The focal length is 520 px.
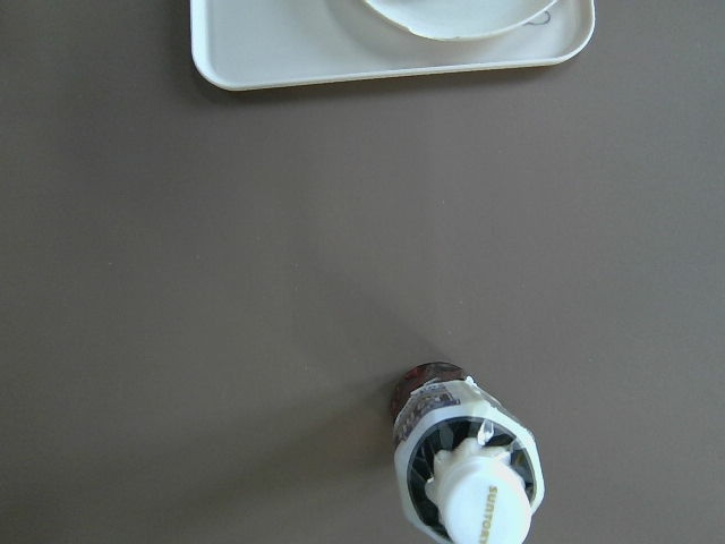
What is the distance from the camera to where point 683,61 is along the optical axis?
15.67 inches

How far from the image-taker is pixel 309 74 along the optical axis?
0.412 meters

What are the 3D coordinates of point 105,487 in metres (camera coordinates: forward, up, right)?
(0.399, -0.166, -0.197)

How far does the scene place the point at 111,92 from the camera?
0.422m

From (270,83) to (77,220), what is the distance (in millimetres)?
187

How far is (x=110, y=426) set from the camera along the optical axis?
1.320 ft

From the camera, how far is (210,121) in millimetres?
415

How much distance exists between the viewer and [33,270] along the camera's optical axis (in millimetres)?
415

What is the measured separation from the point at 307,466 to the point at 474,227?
0.219 metres

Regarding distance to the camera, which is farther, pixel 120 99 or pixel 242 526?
pixel 120 99

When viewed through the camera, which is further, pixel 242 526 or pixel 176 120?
pixel 176 120

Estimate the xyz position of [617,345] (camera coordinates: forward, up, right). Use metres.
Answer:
(0.386, -0.055, 0.187)

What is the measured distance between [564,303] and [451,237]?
0.097m

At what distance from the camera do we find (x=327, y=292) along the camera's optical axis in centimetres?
40.0

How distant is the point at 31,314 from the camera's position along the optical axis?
412mm

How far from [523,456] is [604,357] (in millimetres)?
208

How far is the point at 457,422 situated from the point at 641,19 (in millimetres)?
362

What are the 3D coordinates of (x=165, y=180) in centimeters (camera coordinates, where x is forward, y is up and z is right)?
(41.4, 7.1, -15.6)

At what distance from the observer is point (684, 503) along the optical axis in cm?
37.5

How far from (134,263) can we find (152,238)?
2.4cm

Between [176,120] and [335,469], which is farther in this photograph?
[176,120]
